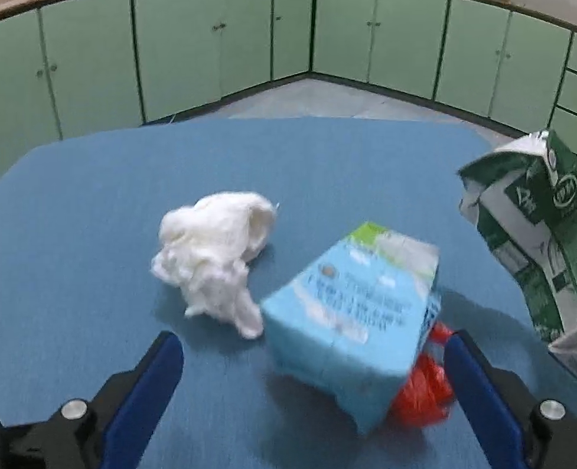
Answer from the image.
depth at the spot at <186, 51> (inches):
64
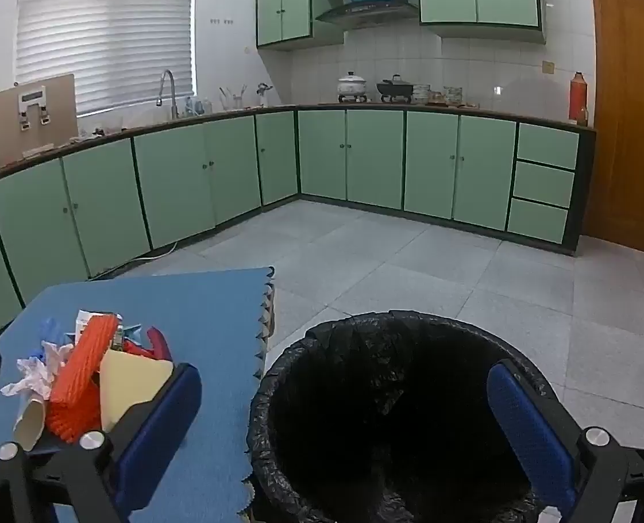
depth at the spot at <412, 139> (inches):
86
